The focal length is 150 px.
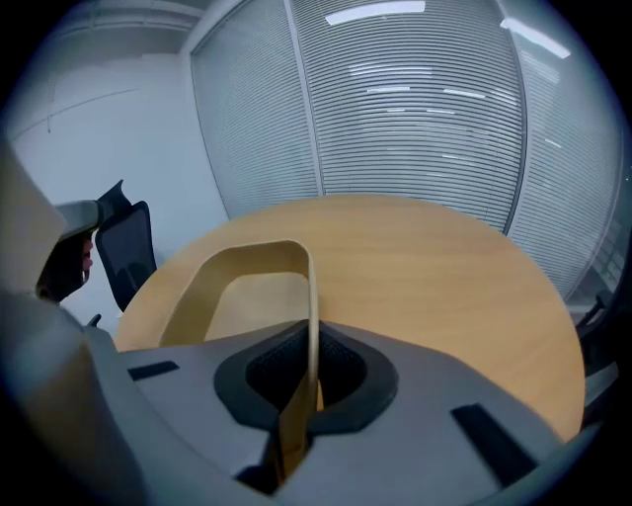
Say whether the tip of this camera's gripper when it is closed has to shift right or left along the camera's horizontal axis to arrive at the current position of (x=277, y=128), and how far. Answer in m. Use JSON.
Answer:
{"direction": "left", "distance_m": 0.220}

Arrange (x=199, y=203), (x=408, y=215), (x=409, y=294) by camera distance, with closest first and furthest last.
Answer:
(x=409, y=294)
(x=408, y=215)
(x=199, y=203)

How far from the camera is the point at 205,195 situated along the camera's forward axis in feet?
3.781

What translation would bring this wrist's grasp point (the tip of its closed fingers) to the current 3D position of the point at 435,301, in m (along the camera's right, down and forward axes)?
(0.166, 0.015, 0.055)

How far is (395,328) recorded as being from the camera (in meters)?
0.147

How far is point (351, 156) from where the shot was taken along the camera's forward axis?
0.673 metres

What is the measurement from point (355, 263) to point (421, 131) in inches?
27.65

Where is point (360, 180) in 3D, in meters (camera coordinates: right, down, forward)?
(0.233, -0.368, 0.722)

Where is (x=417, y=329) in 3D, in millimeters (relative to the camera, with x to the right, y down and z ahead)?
(114, 90, 139)

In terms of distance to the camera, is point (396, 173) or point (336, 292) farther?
point (396, 173)

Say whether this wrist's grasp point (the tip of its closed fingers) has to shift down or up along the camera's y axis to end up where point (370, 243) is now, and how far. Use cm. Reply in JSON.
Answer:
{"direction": "up", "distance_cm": 6.8}

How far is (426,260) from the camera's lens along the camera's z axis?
0.229m

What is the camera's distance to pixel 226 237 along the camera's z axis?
0.443 m

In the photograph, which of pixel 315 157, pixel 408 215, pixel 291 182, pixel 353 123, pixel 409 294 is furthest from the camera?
pixel 291 182

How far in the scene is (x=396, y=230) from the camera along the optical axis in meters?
0.327

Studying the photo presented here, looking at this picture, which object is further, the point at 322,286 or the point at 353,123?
the point at 353,123

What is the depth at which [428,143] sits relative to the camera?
1.587 feet

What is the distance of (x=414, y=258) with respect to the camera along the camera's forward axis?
240 mm

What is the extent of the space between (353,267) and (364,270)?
0.021 meters

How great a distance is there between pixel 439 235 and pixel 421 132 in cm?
54.6

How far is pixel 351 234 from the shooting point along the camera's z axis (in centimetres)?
34.1

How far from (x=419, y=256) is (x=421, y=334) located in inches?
6.03

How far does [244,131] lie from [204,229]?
92.4 cm

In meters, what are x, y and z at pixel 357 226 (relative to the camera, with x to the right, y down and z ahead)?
(0.106, -0.061, 0.370)

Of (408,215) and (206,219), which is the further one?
(206,219)

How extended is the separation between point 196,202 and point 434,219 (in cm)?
162.9

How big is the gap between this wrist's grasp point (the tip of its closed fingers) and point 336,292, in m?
0.108
